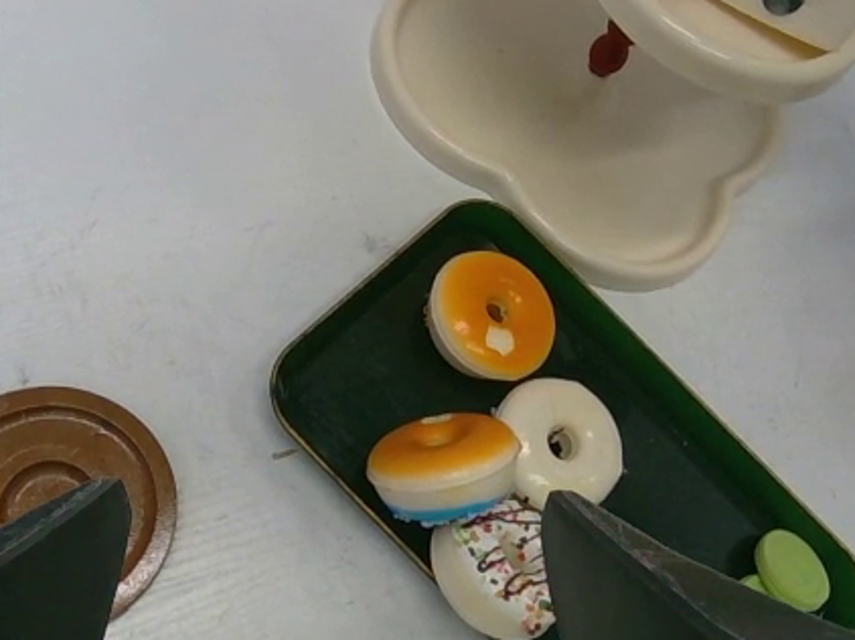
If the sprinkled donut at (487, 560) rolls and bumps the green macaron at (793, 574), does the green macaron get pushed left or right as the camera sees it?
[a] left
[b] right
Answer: b
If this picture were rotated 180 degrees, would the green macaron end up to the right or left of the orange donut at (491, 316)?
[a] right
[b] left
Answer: b
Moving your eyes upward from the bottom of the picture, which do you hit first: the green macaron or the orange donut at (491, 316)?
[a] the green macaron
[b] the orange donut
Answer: a
